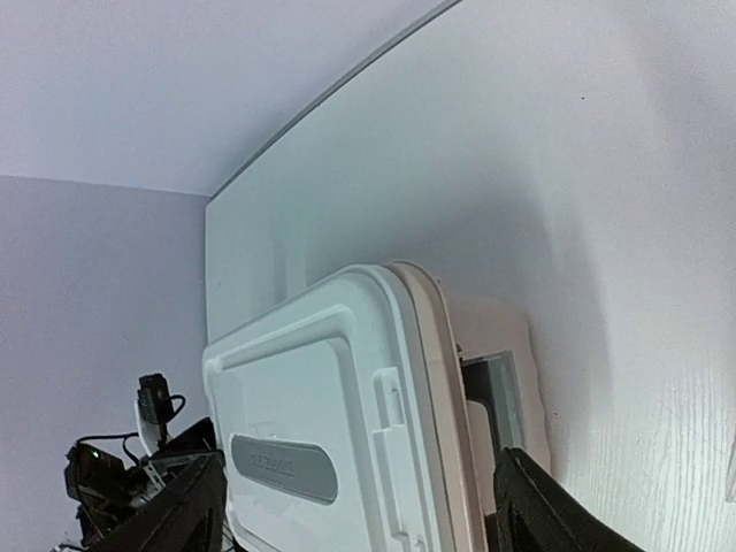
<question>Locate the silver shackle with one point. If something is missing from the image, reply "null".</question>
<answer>null</answer>
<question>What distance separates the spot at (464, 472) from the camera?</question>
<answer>15.5 centimeters</answer>
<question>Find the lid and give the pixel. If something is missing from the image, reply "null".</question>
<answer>(322, 426)</answer>
